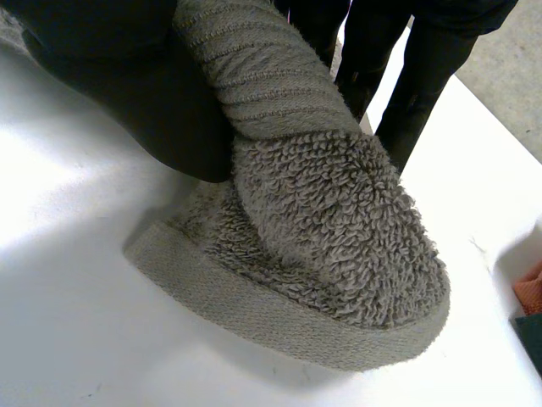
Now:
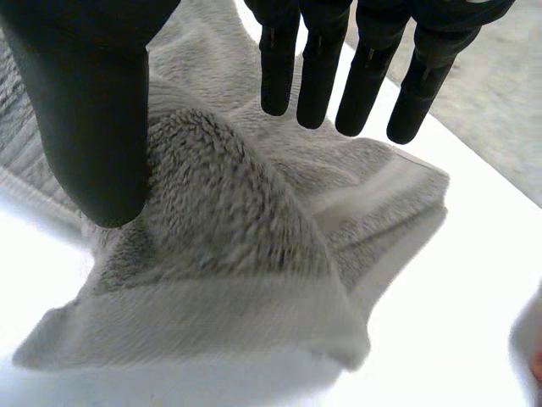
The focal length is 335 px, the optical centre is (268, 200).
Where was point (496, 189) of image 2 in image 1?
[505, 143]
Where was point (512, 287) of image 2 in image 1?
[507, 224]
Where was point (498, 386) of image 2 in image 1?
[479, 294]
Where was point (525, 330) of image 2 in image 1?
[513, 258]
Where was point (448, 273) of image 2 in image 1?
[446, 198]
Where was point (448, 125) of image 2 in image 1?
[464, 79]
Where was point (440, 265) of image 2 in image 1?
[439, 190]
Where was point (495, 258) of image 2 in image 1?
[494, 197]
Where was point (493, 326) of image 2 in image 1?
[482, 249]
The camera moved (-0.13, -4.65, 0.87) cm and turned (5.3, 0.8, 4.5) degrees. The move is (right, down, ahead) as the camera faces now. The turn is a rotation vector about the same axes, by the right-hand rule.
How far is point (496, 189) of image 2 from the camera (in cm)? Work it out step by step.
In image 1: (505, 143)
Lens distortion: small
With the camera's turn undone = (505, 143) rotated by (-5.3, -0.8, -4.5) degrees = (491, 157)
Shift in y = 157 - 189 = -32 px
Pixels from centre = 157 - 200 = -43 px
Depth = (focal length * move down - pixels from centre * move ahead) / shift = (335 * (-4.65) - (-43) * 0.87) / (-32) = (-1557.75 - (-37.41)) / (-32) = -1520.34 / (-32) = 47.5 cm
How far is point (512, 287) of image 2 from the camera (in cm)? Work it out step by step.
In image 1: (507, 224)
Lens distortion: small
With the camera's turn undone = (507, 224) rotated by (-5.3, -0.8, -4.5) degrees = (504, 236)
Shift in y = 236 - 287 = -51 px
Pixels from centre = 236 - 200 = 36 px
Depth = (focal length * move down - pixels from centre * move ahead) / shift = (335 * (-4.65) - 36 * 0.87) / (-51) = (-1557.75 - 31.32) / (-51) = -1589.07 / (-51) = 31.2 cm
